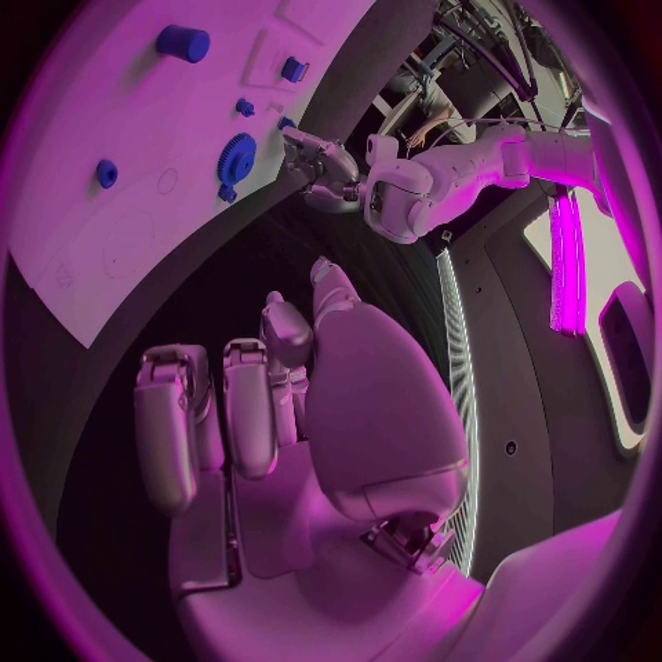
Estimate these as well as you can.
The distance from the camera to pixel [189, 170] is 13 cm.
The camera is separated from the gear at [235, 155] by 17 cm.
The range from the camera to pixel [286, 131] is 22 cm.
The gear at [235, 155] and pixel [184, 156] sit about 7 cm from each other.
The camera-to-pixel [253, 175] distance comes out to 26 cm.
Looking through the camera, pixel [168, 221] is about 15 cm away.
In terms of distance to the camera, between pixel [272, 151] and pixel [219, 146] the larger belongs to pixel [272, 151].
